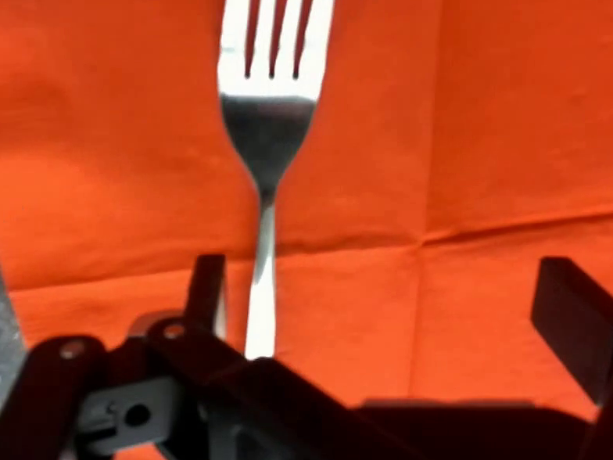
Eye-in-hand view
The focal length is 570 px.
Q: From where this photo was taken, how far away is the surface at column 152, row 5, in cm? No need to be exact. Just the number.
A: 13
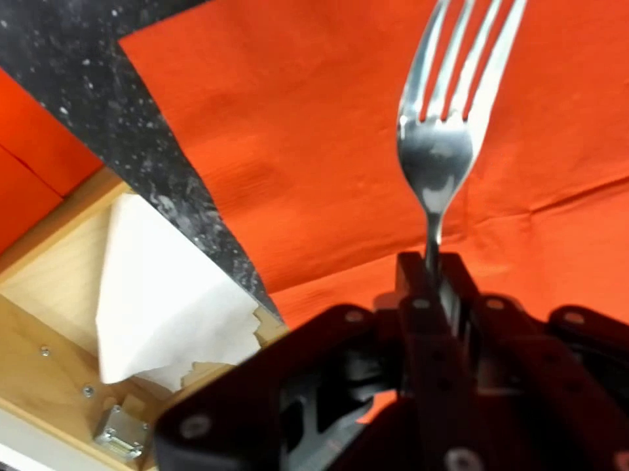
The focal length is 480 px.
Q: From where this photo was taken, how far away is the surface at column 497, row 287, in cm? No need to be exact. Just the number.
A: 23
